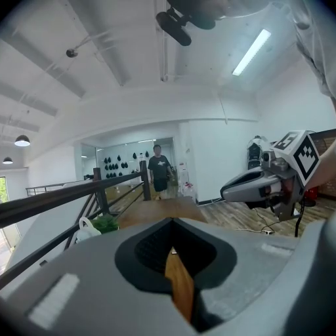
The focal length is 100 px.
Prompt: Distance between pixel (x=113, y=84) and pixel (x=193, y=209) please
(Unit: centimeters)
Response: About 345.6cm apart.

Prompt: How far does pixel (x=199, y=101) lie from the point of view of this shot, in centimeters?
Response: Close to 220.1cm.

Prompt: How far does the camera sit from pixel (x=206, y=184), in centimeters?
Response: Looks like 229.0cm.

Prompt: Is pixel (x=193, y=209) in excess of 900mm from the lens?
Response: no

